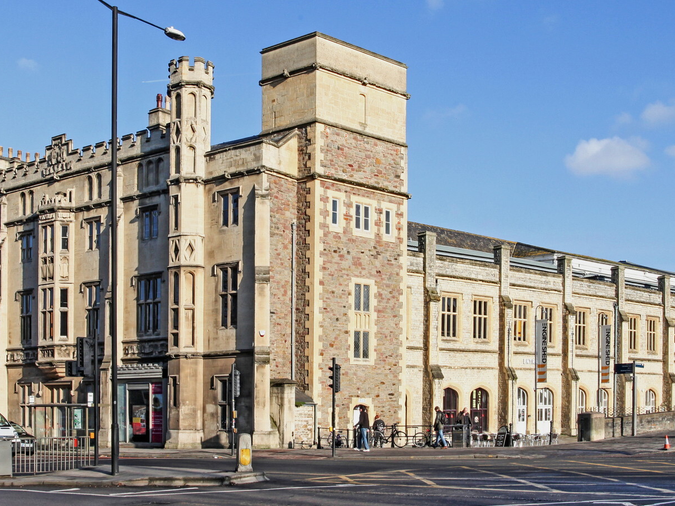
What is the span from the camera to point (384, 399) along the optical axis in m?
40.1

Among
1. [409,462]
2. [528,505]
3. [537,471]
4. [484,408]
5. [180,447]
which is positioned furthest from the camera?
[484,408]

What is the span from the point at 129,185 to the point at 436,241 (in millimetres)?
16753

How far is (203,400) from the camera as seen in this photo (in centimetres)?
3813

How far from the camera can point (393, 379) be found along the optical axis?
40.6m

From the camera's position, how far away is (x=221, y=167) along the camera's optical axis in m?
38.5

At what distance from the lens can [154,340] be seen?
40147 millimetres

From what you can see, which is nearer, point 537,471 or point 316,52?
point 537,471

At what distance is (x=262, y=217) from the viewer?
121 ft

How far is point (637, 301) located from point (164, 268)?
30747 mm

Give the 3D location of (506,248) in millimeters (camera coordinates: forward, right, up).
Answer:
(49951, 8446, 210)

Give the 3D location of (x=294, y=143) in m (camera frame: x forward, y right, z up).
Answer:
(38.74, -1.68, 4.28)

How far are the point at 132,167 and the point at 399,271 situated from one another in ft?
39.7

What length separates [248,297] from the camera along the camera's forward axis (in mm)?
36917

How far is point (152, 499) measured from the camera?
1781 centimetres

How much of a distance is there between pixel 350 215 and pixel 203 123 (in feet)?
22.6

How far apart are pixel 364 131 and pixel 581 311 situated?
20.7 meters

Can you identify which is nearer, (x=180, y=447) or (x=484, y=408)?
(x=180, y=447)

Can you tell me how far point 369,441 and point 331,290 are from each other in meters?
5.99

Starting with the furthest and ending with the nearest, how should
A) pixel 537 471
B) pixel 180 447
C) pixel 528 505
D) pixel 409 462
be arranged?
1. pixel 180 447
2. pixel 409 462
3. pixel 537 471
4. pixel 528 505

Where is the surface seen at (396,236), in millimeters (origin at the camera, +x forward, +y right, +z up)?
(41577, 2458, 711)

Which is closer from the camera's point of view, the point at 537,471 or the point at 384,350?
the point at 537,471

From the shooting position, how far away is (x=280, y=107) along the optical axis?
131 feet
